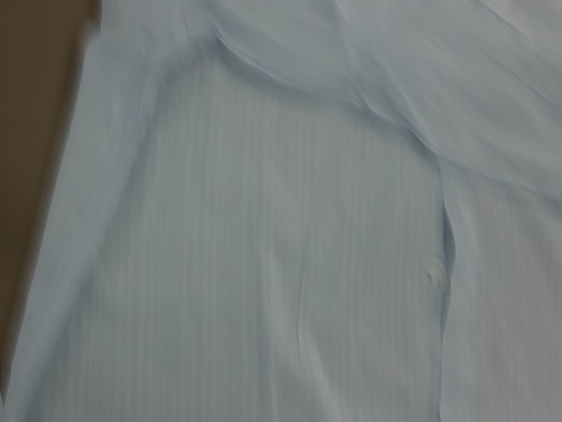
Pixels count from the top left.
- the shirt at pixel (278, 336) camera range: 33.5 cm.
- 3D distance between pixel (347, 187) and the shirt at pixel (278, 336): 9.9 cm.
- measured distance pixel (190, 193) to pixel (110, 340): 8.8 cm.
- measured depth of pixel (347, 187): 36.7 cm.
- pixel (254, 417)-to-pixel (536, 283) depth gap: 8.5 cm.
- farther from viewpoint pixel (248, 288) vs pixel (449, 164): Pixel (449, 164).
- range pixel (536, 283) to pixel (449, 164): 9.8 cm.
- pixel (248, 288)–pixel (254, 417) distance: 6.8 cm.
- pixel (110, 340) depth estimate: 30.3 cm.
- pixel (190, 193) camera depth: 32.9 cm.
